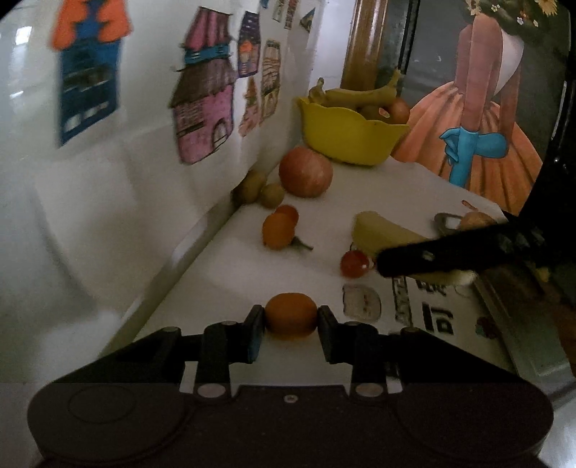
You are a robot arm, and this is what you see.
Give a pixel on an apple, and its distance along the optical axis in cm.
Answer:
(305, 172), 29.8 cm
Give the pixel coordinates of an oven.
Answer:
No oven in view.
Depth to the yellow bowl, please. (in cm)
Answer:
40.3
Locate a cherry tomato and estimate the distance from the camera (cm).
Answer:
(355, 263), 20.8 cm
